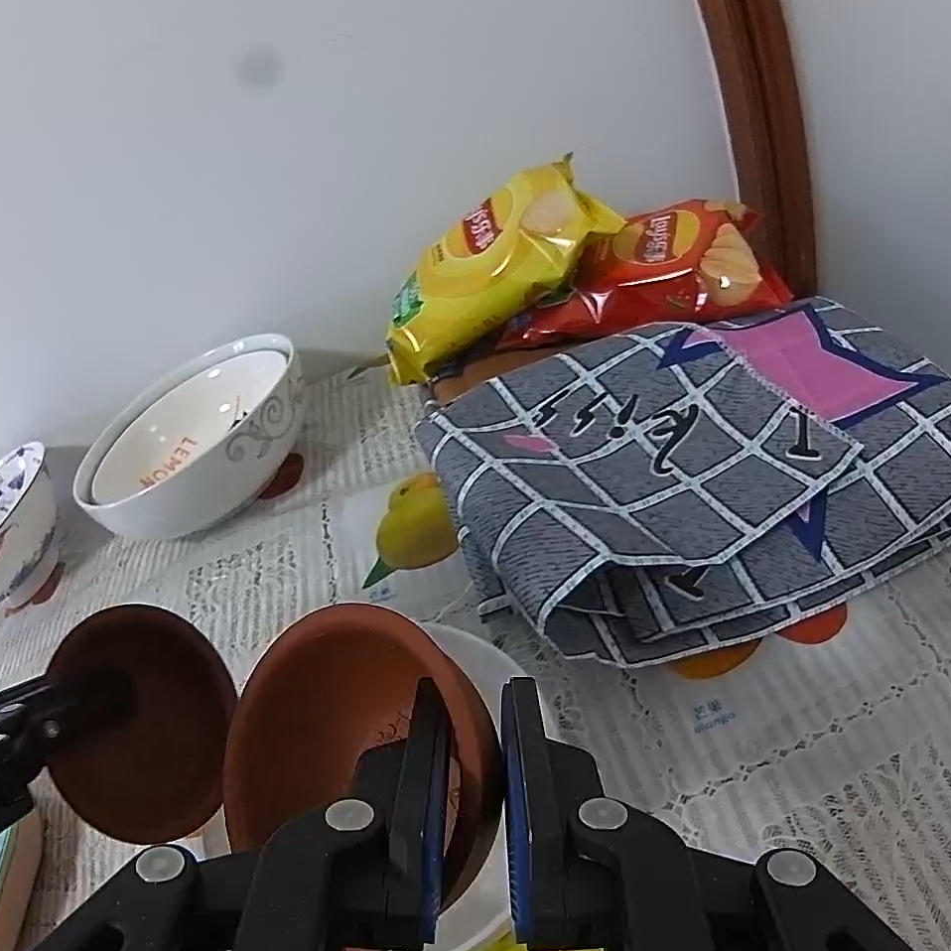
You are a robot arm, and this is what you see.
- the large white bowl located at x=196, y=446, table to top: 6.9 cm
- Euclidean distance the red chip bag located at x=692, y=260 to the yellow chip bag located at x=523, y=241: 10.4 cm
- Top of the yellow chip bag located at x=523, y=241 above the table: 11.7 cm
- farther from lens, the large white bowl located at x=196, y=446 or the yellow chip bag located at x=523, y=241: The large white bowl
